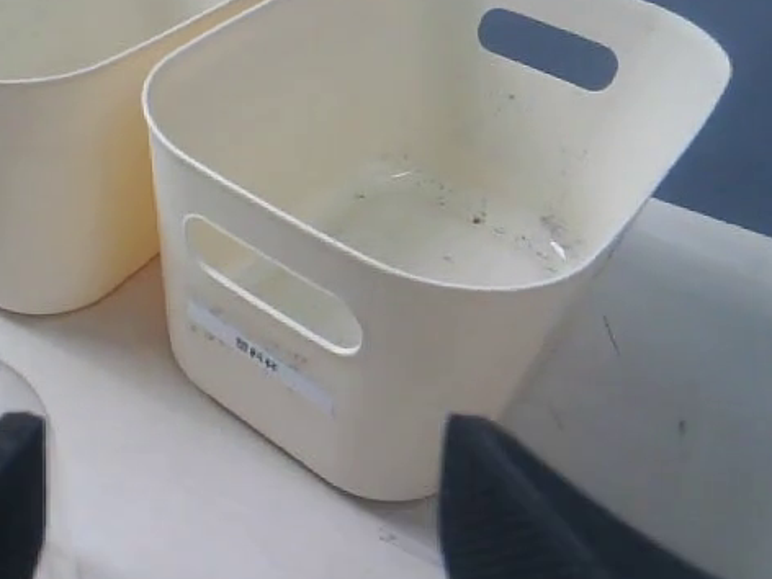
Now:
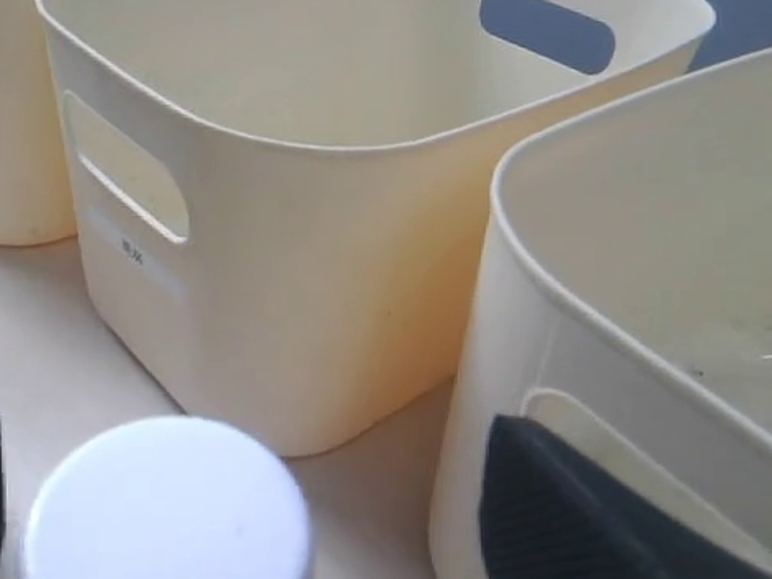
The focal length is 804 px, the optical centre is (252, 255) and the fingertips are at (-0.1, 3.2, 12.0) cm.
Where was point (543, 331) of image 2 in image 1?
[179, 180]
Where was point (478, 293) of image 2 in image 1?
[152, 168]
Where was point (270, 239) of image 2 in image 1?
[4, 153]
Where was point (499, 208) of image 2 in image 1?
[147, 110]
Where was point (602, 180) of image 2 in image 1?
[236, 75]
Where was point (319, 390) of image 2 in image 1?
[71, 257]
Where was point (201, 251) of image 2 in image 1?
out of view
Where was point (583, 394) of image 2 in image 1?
[206, 213]
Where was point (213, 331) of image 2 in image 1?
out of view
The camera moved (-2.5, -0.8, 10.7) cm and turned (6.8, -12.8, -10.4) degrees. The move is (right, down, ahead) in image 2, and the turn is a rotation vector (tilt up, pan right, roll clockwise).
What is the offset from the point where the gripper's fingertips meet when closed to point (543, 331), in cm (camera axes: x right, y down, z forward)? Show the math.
In image 1: (179, 180)
Lens distortion: small
Without the rotation = (179, 180) rotated by (-6.8, 12.8, 10.4) degrees = (365, 280)
Disparity in x = 365 - 543 = -178 px
Pixels from centre = 365 - 252 = 113 px
Depth = (focal length * move right - pixels from centre * move ahead) / disparity = (804 * (-2.5) - 113 * 10.7) / (-178) = (-2010 - 1209.1) / (-178) = -3219.1 / (-178) = 18.1 cm
Right of the camera = (x - centre x) * depth / focal length = (543 - 252) * 18.1 / 804 = 6.6 cm
Down from the camera = (y - centre y) * depth / focal length = (331 - 255) * 18.1 / 804 = 1.7 cm
Offset = (right, down, depth) - fingertips = (6.6, 1.7, 18.1) - (-0.1, 3.2, 12.0) = (6.7, -1.5, 6.1) cm
Between the fingers? no
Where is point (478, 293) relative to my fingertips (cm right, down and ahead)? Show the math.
In image 1: (152, 168)
Lens distortion: small
Without the rotation = (152, 168) rotated by (-6.8, 12.8, 10.4) degrees = (340, 263)
Disparity in x = 340 - 478 = -138 px
Pixels from centre = 340 - 252 = 88 px
Depth = (focal length * move right - pixels from centre * move ahead) / disparity = (804 * (-2.5) - 88 * 10.7) / (-138) = (-2010 - 941.6) / (-138) = -2951.6 / (-138) = 21.4 cm
Right of the camera = (x - centre x) * depth / focal length = (478 - 252) * 21.4 / 804 = 6.0 cm
Down from the camera = (y - centre y) * depth / focal length = (293 - 255) * 21.4 / 804 = 1.0 cm
Offset = (right, down, depth) - fingertips = (6.0, 1.0, 21.4) - (-0.1, 3.2, 12.0) = (6.1, -2.2, 9.4) cm
Between the fingers? no
